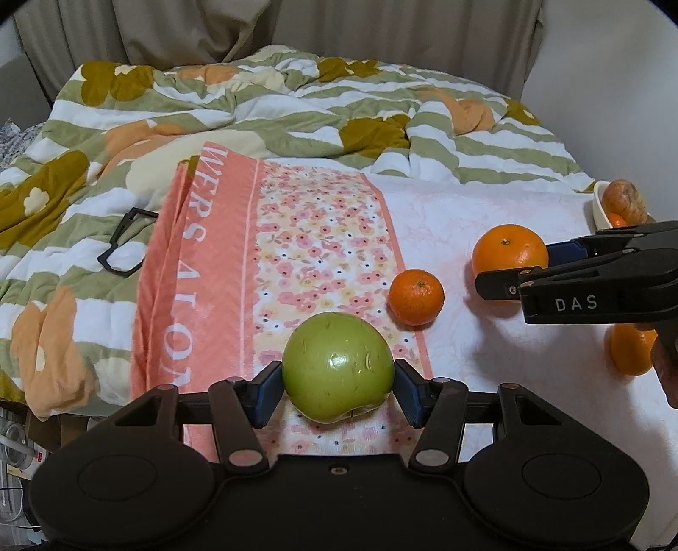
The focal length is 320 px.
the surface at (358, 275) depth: 226 mm
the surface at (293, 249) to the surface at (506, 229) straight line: 156 mm
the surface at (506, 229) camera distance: 199 mm
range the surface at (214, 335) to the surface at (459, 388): 152 mm
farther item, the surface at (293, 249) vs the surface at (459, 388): the surface at (293, 249)
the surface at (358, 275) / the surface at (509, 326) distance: 121 mm
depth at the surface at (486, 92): 919 mm
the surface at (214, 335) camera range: 192 mm
